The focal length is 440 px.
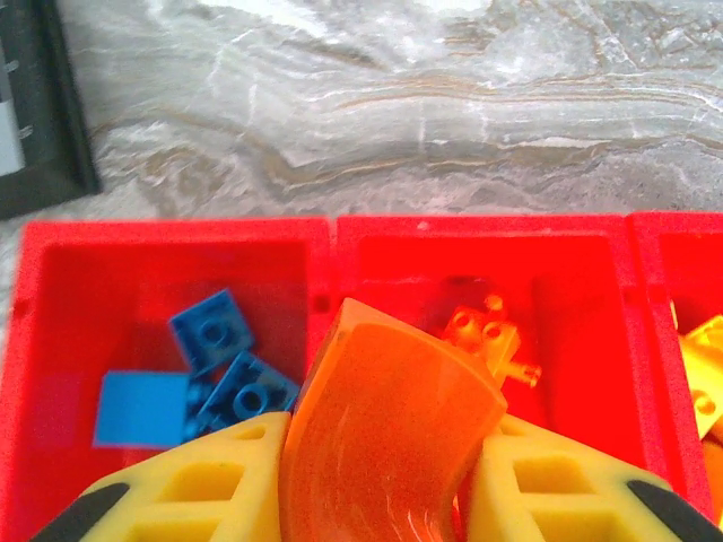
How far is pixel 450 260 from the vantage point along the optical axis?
210 mm

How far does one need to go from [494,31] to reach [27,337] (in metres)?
0.307

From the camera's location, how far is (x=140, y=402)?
0.654 feet

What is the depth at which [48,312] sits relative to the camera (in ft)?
0.558

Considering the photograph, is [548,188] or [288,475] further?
[548,188]

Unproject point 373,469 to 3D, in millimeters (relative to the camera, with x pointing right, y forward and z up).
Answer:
(1, 74, -33)

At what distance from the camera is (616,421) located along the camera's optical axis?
17.0 cm

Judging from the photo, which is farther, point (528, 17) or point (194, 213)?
point (528, 17)

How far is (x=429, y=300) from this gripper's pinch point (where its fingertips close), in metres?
0.156

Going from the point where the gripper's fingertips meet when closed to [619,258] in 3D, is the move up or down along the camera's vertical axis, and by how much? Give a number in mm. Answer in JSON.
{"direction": "up", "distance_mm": 41}

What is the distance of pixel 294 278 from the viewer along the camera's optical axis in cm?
23.2

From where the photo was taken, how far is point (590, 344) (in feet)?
0.620

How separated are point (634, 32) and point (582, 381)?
9.77 inches

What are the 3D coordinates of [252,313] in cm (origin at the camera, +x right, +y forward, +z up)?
(-6.2, 23.8, -2.2)

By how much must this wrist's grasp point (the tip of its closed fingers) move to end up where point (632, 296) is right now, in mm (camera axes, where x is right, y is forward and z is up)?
(103, 80, 25)

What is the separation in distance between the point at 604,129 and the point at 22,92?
0.331 m

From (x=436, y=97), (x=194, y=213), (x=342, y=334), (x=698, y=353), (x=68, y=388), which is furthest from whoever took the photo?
(x=436, y=97)

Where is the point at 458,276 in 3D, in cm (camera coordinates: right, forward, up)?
(5.0, 24.3, -0.2)

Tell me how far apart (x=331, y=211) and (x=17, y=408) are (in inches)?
6.63

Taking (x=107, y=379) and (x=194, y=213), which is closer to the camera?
(x=107, y=379)

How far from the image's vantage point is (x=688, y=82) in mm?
288

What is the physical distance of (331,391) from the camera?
0.239ft

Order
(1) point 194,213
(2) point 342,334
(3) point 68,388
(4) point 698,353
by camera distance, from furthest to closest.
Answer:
(1) point 194,213 → (4) point 698,353 → (3) point 68,388 → (2) point 342,334

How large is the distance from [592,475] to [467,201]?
21.4 centimetres

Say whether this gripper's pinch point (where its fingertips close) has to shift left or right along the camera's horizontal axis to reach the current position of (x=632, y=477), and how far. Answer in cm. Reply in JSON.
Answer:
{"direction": "right", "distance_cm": 3.7}

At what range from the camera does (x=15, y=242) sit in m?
0.248

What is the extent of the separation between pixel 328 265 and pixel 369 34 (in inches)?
7.58
